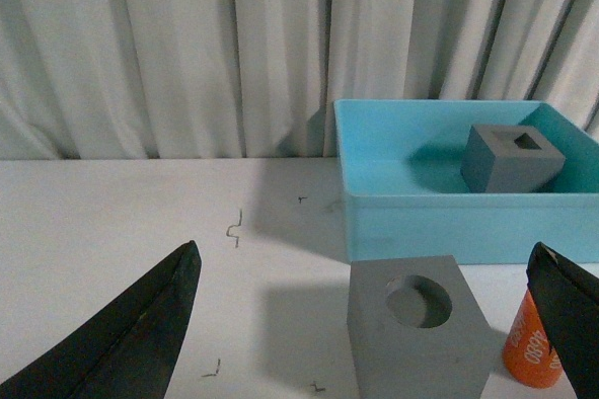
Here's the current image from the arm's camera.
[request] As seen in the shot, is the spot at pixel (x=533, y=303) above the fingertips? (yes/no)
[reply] no
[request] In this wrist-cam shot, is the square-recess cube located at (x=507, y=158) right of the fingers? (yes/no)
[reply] yes
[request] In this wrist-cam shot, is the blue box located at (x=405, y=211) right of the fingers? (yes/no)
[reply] yes
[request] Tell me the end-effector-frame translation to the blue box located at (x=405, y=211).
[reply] 76 millimeters to the right, 169 millimeters down, 239 millimeters forward
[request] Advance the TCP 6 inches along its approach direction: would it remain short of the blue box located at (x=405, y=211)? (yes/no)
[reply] yes
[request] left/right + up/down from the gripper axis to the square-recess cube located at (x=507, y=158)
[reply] 217 millimeters to the right, 168 millimeters down
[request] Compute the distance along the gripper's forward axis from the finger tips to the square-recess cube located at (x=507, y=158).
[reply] 341 millimeters
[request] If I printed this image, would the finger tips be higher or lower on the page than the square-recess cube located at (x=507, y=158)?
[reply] lower
